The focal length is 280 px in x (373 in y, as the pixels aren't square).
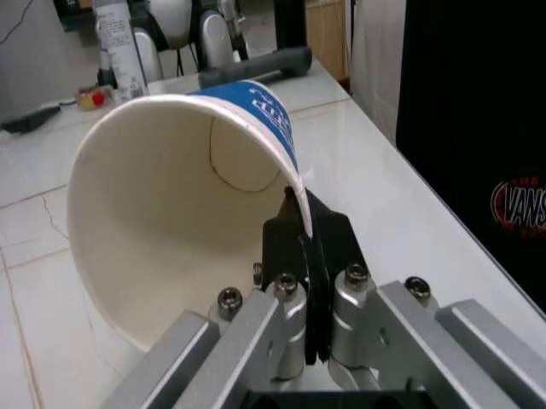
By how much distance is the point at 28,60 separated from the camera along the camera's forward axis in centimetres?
218.0

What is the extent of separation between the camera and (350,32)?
1868 millimetres

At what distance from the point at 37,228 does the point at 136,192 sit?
0.604 feet

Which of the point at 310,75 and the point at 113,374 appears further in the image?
the point at 310,75

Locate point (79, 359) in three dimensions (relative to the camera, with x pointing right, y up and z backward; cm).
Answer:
(-10.4, -6.3, -14.7)

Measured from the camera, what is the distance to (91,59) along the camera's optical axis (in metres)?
2.193

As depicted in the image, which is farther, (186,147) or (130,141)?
(186,147)

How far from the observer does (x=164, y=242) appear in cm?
16.2

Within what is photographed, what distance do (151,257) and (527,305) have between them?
7.64 inches

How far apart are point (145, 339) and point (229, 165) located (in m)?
0.098

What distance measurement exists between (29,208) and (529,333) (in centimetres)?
40.8

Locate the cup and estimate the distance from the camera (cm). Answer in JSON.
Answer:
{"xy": [171, 188], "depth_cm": 16.5}

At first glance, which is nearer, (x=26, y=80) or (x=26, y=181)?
(x=26, y=181)

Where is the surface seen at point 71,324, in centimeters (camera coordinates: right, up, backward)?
(-12.2, -5.5, -16.6)

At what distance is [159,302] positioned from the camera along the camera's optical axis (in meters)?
0.150

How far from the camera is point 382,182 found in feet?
0.741

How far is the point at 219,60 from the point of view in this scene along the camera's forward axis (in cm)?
87.7

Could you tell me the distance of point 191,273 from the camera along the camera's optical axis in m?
0.165
